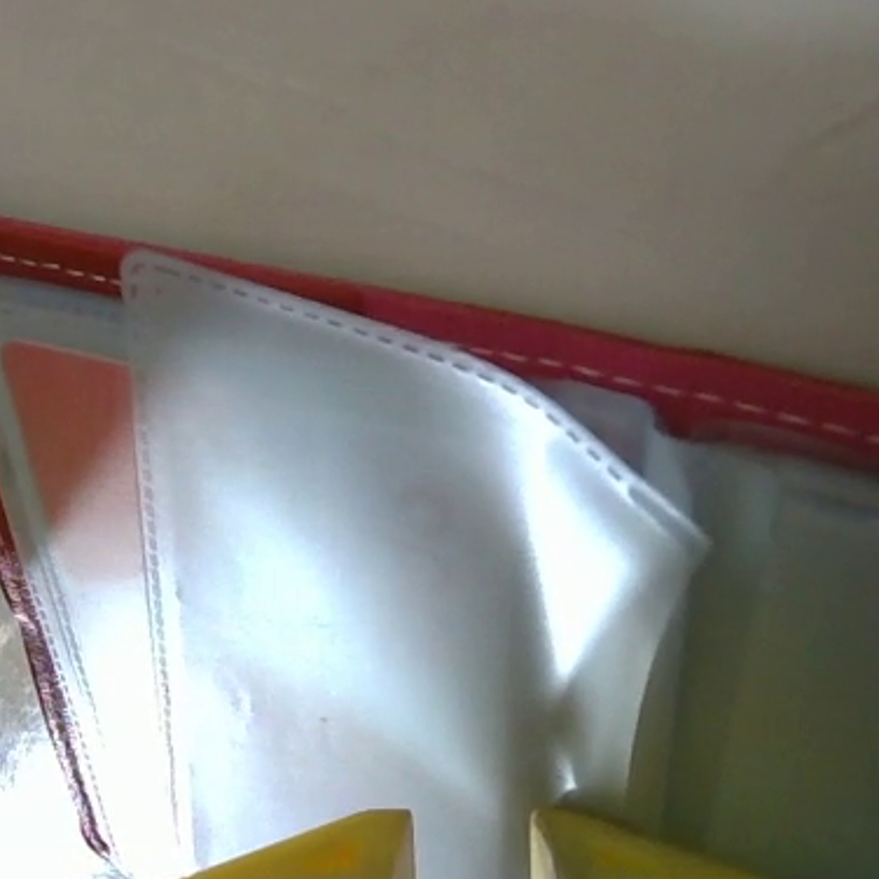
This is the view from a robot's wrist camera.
Question: In 3D, how far are the fingertips from the orange card? Tell me briefly.
Answer: About 0.063 m.

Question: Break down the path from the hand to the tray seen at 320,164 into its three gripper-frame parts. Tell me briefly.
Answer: I can't find the tray in this picture.

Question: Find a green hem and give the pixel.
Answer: No green hem in view, so I can't say.

